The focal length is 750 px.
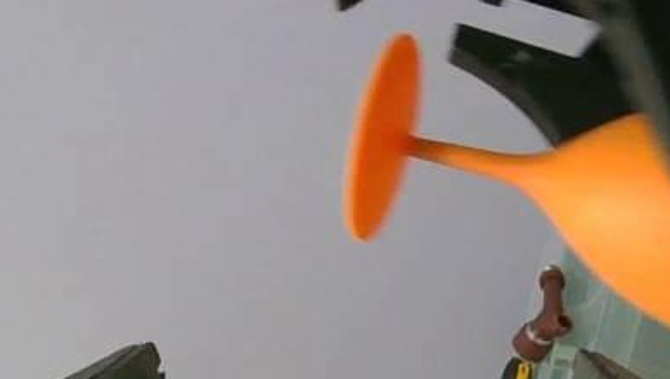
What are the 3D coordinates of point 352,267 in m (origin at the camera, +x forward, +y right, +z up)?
(0.824, 0.020, -0.087)

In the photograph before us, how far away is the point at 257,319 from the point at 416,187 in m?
0.23

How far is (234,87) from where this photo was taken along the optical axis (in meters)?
0.81

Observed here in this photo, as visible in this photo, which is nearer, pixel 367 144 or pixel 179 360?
pixel 367 144

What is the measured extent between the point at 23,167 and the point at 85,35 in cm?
14.5

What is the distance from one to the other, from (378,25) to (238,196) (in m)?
0.25

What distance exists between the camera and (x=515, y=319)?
0.86 m

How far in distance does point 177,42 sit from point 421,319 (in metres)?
0.39

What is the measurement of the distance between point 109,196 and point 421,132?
1.140 feet

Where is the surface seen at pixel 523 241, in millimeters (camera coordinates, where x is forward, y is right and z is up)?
(880, 226, -62)

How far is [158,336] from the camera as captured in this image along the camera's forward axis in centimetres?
76.3

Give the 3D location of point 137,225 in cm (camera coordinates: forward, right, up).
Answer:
(77.1, -19.8, -3.8)

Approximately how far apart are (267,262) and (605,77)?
21.95 inches

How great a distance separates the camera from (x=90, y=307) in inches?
29.57

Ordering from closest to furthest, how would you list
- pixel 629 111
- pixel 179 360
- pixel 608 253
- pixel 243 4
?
pixel 608 253 < pixel 629 111 < pixel 179 360 < pixel 243 4

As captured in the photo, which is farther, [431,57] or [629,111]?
[431,57]

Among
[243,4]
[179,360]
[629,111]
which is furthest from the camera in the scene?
[243,4]

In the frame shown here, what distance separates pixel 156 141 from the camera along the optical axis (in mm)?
787

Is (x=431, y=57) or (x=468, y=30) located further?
(x=431, y=57)

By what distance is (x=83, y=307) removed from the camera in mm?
749

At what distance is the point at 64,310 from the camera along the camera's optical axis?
74.5 cm

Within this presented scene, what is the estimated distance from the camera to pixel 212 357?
2.538ft

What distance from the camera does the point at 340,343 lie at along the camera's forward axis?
80.8 cm
